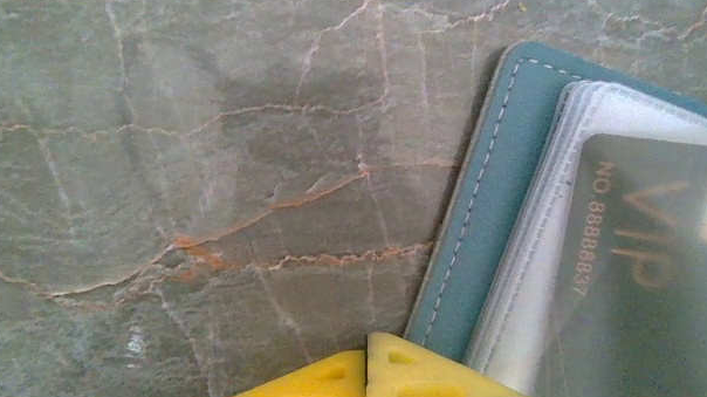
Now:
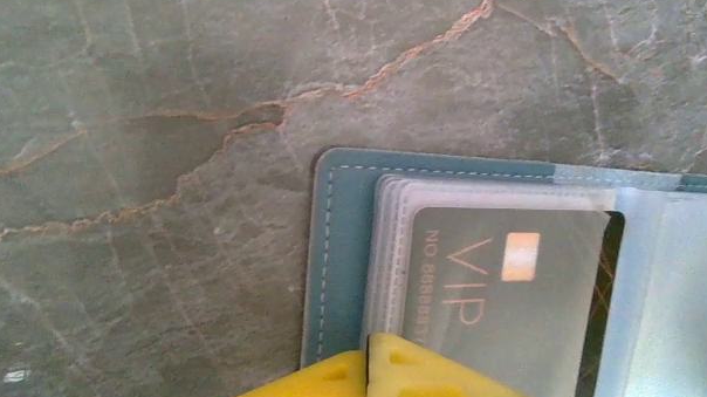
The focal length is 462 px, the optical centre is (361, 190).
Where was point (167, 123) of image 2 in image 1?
[439, 172]
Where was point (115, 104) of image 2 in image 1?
[397, 151]
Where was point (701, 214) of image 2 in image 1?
out of view
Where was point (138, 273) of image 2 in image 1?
[388, 312]
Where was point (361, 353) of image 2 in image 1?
on the gripper
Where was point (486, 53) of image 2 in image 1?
out of view
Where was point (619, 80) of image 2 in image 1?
out of view
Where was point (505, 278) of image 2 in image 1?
moved
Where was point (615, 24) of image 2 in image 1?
out of view
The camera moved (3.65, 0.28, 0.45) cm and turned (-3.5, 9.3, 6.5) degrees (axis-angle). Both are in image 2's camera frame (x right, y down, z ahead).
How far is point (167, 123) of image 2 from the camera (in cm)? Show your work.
In image 1: (439, 172)
Lens distortion: small
Without the rotation = (439, 172) rotated by (3.5, -9.3, -6.5) degrees = (360, 140)
Disparity in x = 360 - 167 = 193 px
Pixels from centre = 360 - 361 = -1 px
Depth = (focal length × move right - pixels from centre × move ahead) / disparity = (462 × 3.65 - (-1) × 0.45) / 193 = (1686.3 - (-0.45)) / 193 = 1686.75 / 193 = 8.7 cm
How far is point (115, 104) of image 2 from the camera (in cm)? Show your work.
In image 1: (397, 151)
Lens distortion: small
Without the rotation = (397, 151) rotated by (3.5, -9.3, -6.5) degrees = (316, 123)
Disparity in x = 316 - 115 = 201 px
Pixels from centre = 316 - 361 = -45 px
Depth = (focal length × move right - pixels from centre × move ahead) / disparity = (462 × 3.65 - (-45) × 0.45) / 201 = (1686.3 - (-20.25)) / 201 = 1706.55 / 201 = 8.5 cm
